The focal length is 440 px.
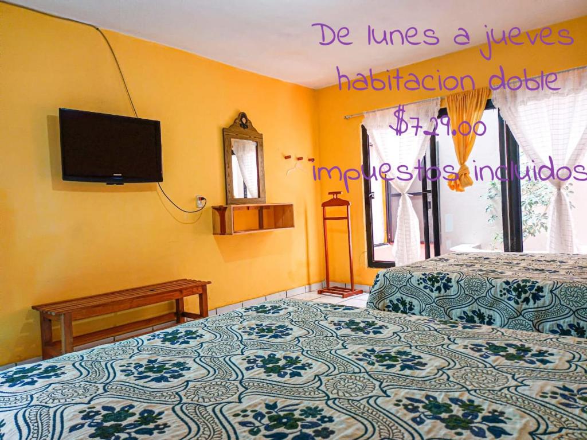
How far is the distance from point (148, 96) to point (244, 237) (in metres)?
1.66

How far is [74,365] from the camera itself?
1.41 m

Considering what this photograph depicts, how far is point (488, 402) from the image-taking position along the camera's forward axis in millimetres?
1017

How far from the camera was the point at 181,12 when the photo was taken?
10.8ft

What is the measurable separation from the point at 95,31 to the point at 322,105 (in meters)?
2.85

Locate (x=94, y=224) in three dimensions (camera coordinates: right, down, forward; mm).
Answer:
(-1539, 31, 3416)

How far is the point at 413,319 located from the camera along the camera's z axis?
1.81m

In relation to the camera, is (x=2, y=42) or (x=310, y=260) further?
(x=310, y=260)

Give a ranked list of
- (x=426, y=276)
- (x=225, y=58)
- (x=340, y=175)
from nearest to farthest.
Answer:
(x=426, y=276)
(x=225, y=58)
(x=340, y=175)

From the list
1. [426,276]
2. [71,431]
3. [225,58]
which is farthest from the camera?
[225,58]

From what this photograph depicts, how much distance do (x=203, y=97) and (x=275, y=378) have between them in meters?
3.53

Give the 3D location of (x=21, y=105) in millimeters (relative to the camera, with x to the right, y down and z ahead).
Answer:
(-1891, -793, 3064)

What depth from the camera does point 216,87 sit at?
14.3 feet

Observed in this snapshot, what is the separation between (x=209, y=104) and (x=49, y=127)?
152cm

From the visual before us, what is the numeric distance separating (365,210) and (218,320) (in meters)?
3.62

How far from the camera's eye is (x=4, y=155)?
9.77ft

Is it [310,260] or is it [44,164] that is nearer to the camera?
[44,164]

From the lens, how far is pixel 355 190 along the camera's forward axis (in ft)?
17.4

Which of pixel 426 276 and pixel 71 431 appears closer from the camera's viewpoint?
pixel 71 431

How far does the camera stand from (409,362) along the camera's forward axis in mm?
1298

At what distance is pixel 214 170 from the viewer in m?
4.32

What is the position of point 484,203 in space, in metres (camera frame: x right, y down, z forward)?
(1.93, -0.16, 4.47)

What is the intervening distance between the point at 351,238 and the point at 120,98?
9.69ft
